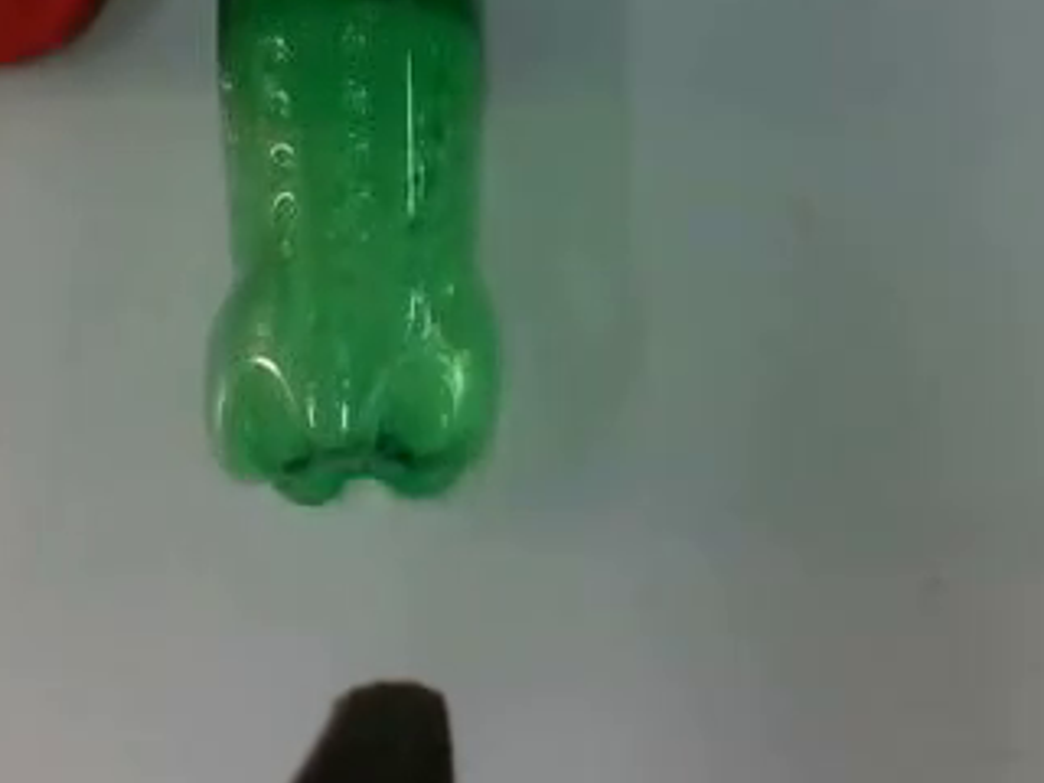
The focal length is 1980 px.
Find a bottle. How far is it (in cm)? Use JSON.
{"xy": [353, 367], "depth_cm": 40.7}
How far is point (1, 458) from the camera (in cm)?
45.7
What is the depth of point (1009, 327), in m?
0.45
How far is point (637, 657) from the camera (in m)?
0.43
